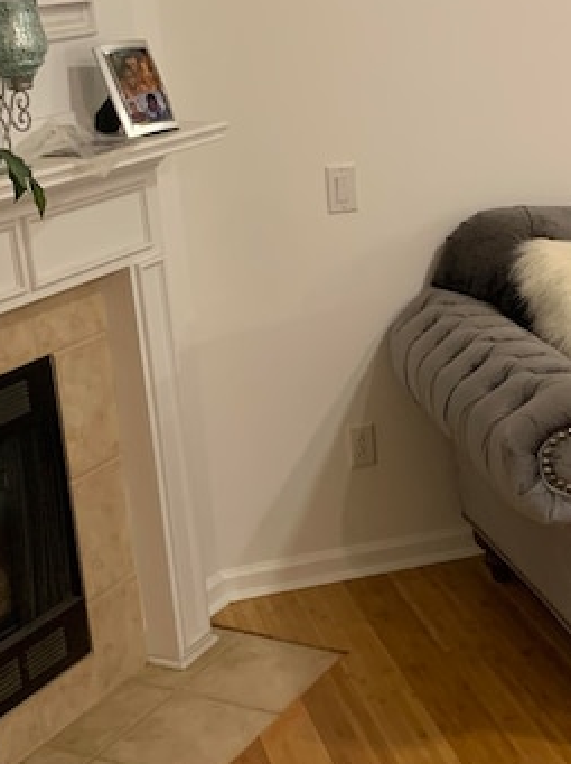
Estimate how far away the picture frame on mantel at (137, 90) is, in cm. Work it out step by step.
Edges: (122, 43), (150, 136)
True span ~ 18.9 cm
Apparent span = sqrt((150 - 122)**2 + (136 - 43)**2) = 97 px
Focal length ~ 1390 px
Depth = focal length * true span / apparent span = 1390 * 18.9 / 97 = 270.8 cm
